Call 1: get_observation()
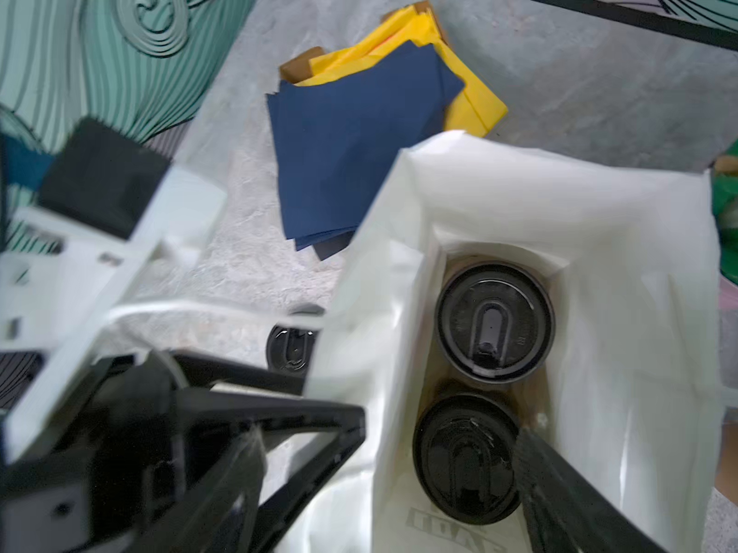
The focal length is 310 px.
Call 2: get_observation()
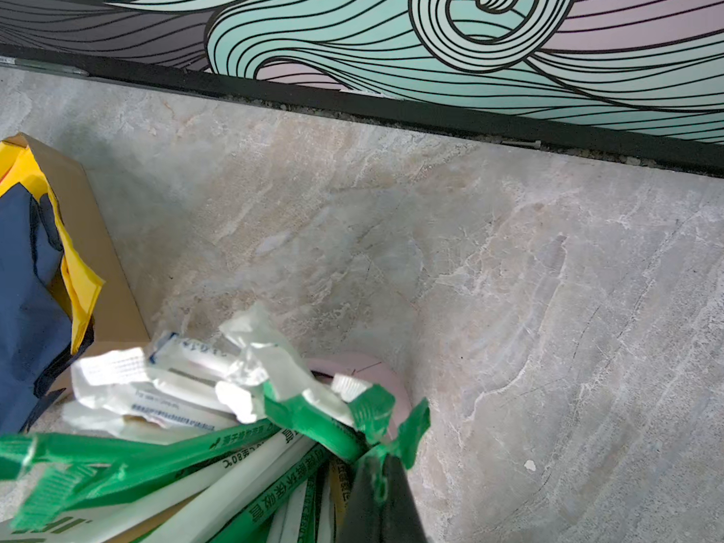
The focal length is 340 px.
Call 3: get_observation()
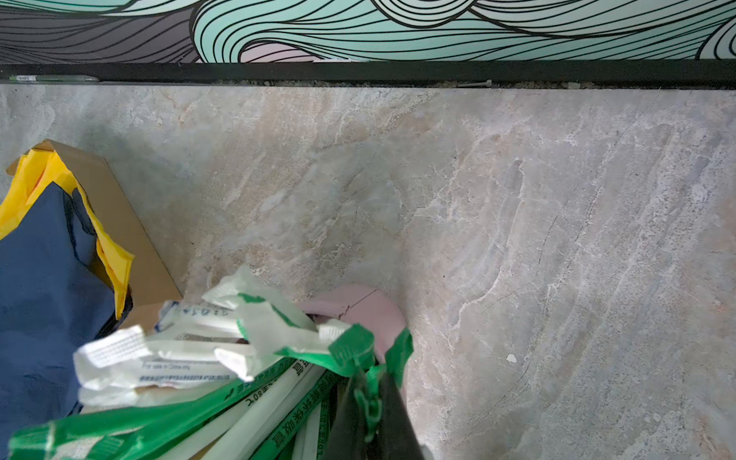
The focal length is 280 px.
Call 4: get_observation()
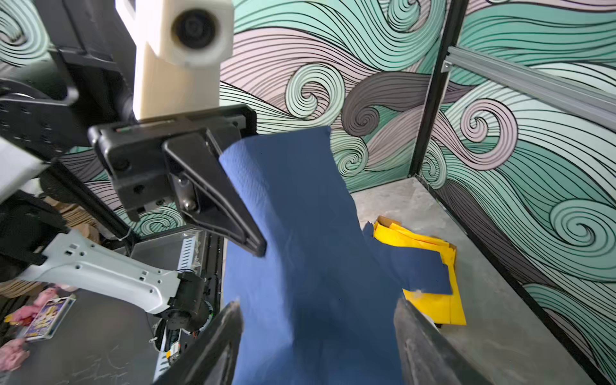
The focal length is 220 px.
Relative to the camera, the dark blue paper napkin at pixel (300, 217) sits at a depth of 0.13 meters.
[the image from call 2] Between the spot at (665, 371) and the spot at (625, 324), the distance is 0.04 meters.
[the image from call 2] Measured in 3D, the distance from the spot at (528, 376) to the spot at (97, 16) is 0.53 meters.
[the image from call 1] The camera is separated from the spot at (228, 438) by 0.10 meters.
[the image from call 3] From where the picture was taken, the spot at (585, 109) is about 0.28 meters away.
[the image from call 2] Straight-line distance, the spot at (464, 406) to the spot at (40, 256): 0.36 meters.
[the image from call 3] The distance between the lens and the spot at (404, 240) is 0.29 meters.
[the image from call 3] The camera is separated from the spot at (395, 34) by 0.30 meters.
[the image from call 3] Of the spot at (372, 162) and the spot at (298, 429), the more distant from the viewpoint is the spot at (372, 162).
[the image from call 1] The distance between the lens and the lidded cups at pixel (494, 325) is 0.23 meters.
